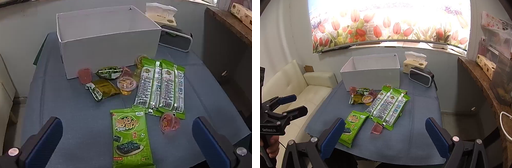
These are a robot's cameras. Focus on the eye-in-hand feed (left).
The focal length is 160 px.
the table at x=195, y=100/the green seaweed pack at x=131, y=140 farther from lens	the table
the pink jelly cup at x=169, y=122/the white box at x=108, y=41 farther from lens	the white box
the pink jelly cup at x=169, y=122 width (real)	4.5 cm
